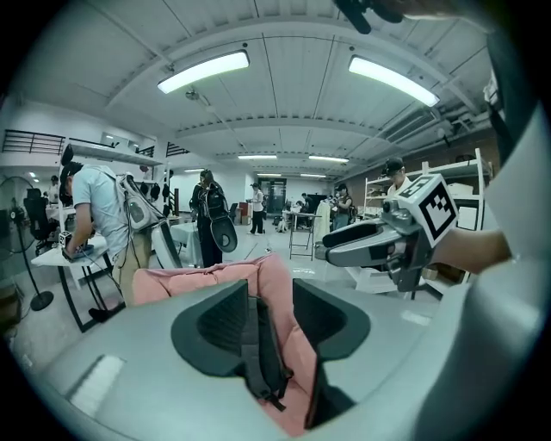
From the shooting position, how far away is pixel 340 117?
2.054 meters

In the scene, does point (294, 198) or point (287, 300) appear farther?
point (294, 198)

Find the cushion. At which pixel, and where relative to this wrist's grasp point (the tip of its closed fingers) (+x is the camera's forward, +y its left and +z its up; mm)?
[171, 282], offset (286, 389, -193)

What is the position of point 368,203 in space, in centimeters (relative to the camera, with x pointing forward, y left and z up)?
(334.0, -287.2, 42.1)

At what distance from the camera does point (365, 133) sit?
7.064 feet

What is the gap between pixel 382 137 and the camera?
208.1cm

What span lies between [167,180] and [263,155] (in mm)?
2661

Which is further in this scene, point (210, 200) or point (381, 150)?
point (381, 150)

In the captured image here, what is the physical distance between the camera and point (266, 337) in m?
0.388

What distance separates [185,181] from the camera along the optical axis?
5006mm

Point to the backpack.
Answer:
(257, 344)

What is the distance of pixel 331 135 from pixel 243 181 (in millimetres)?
3283

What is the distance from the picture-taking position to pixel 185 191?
5.061 m

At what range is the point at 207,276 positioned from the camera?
0.472 meters

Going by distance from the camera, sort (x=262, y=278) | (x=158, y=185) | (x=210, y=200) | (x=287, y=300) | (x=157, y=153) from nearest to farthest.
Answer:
(x=287, y=300) → (x=262, y=278) → (x=210, y=200) → (x=158, y=185) → (x=157, y=153)

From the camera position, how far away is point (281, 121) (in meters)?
2.335

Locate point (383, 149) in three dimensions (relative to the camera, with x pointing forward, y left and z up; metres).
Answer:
(2.852, -3.291, 2.012)

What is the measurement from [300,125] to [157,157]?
332.0cm

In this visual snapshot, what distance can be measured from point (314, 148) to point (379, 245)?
14.615 feet
